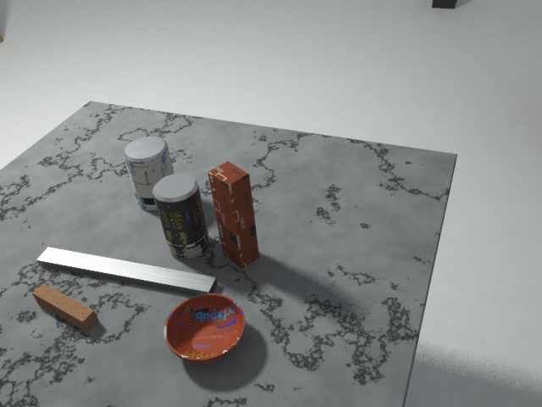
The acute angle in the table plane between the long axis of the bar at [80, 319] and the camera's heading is 55 deg.
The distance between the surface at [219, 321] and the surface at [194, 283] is 7.6 cm.
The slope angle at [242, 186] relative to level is 90 deg.
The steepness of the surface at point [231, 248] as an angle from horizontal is 90 deg.
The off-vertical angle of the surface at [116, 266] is 90 deg.
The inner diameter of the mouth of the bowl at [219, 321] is 9.9 cm.
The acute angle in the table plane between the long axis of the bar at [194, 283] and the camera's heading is 70 deg.
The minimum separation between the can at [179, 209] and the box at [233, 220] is 2.7 cm.
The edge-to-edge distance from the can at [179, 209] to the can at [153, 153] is 7.5 cm.
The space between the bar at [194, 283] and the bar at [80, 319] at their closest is 4.6 cm.
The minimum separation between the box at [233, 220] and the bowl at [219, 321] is 7.7 cm.
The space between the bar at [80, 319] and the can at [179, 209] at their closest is 14.7 cm.
